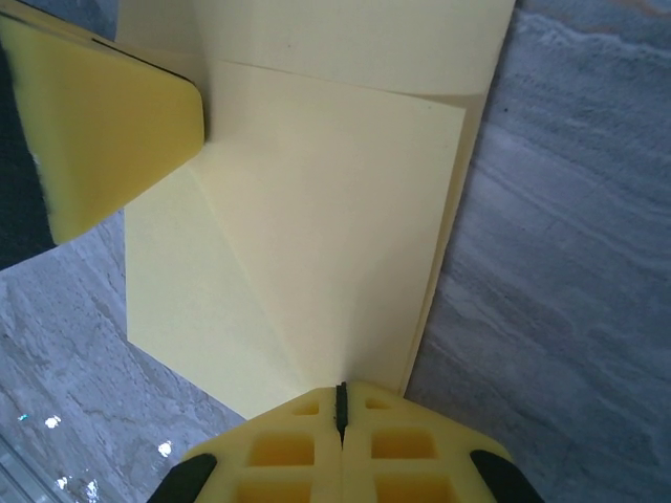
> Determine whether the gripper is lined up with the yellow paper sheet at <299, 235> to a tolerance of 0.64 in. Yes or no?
No.
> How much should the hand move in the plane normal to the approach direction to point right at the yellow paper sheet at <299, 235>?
0.4 in to the left, 1.4 in up.
